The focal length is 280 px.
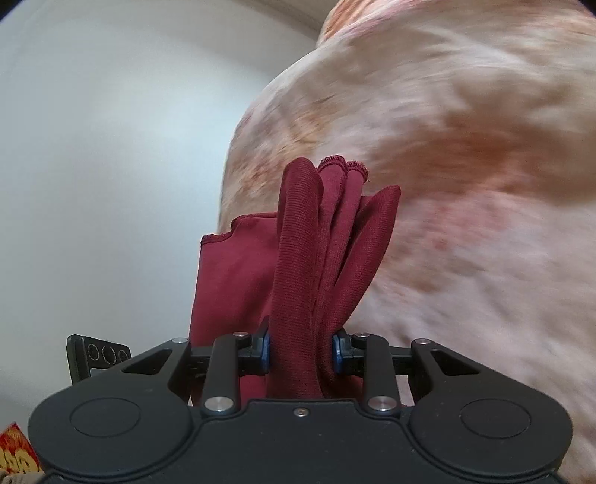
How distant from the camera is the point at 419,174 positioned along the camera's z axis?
0.215m

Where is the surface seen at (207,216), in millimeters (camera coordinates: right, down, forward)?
(-524, -206, 1427)

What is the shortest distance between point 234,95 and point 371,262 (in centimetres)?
181.5

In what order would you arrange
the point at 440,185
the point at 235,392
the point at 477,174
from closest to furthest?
the point at 235,392, the point at 477,174, the point at 440,185

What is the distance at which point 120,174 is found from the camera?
3.800ft

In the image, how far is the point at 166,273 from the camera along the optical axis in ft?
4.223

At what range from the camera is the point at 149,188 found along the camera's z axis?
1.248m

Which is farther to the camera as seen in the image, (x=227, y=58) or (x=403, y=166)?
(x=227, y=58)

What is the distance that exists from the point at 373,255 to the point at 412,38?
0.848 ft

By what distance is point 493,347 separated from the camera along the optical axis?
0.440ft

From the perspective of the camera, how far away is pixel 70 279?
0.996 m

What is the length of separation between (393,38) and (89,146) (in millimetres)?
1518

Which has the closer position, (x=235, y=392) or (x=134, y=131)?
(x=235, y=392)

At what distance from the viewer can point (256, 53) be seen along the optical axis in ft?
5.350

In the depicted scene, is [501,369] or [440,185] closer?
[501,369]

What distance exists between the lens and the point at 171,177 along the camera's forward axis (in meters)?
1.316

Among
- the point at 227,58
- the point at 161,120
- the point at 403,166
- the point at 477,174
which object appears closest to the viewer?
the point at 477,174

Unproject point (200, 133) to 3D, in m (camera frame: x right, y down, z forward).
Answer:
(-0.599, -0.699, 1.411)

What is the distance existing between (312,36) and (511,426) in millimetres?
2714

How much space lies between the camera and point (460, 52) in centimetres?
16.9

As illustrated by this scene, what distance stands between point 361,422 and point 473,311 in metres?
0.143

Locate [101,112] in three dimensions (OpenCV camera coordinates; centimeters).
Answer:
(-112.2, -78.7, 107.4)

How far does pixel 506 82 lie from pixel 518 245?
125mm
